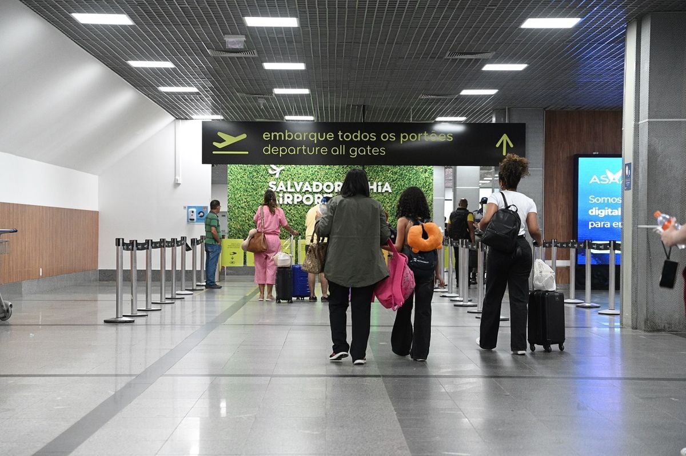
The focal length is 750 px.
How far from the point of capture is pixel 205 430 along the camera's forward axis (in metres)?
4.15

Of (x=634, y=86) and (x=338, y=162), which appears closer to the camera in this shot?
(x=634, y=86)

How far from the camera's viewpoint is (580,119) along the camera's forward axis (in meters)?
15.1

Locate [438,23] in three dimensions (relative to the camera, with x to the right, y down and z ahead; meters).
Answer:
(1.11, -2.39, 8.82)

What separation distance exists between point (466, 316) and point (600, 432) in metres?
5.99

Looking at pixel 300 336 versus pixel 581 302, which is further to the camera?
pixel 581 302

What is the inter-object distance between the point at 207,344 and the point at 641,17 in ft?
20.2

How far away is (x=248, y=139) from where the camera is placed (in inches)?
485

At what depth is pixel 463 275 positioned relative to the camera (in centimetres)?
1184

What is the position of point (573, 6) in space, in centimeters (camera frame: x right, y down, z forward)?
(251, -241, 820)

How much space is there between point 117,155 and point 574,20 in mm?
11257

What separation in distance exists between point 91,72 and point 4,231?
11.6 feet

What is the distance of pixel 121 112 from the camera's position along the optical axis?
14.3m

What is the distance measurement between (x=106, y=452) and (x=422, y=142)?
944 cm

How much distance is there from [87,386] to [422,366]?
2.63 m

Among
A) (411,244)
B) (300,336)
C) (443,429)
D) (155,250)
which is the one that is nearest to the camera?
(443,429)

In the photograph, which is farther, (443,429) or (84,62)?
(84,62)

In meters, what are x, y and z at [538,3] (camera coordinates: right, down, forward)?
(2.09, -2.40, 8.06)

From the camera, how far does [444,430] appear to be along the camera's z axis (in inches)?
164

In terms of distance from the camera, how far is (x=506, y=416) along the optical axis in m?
4.48

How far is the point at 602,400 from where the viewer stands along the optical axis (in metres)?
4.95

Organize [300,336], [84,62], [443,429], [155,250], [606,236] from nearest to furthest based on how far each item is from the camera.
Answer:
[443,429] → [300,336] → [84,62] → [606,236] → [155,250]

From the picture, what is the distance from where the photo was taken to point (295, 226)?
2002 centimetres
